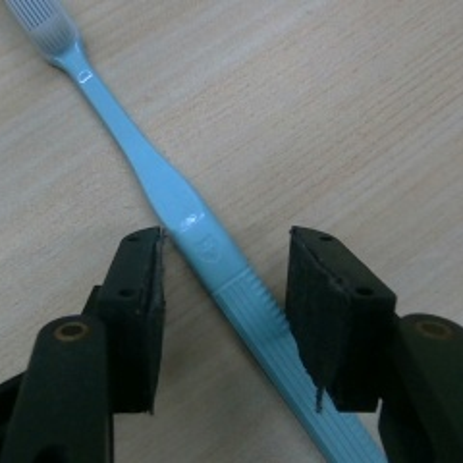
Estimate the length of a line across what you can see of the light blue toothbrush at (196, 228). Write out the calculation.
Physical size ≈ 1.2 cm
Edge pixels: (176, 243), (214, 216)
Size in the image = √((214 − 176)² + (243 − 216)²) = 47 px
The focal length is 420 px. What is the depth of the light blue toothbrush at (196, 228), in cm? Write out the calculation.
Distance from the camera = focal length × physical size / size in the image = 420 × 1.2 / 47 = 10.7 cm
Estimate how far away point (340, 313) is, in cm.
6.8
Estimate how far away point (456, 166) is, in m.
0.118
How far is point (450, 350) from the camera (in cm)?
6.0
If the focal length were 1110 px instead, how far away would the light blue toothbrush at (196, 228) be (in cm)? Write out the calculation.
Distance from the camera = focal length × physical size / size in the image = 1110 × 1.2 / 47 = 28.3 cm
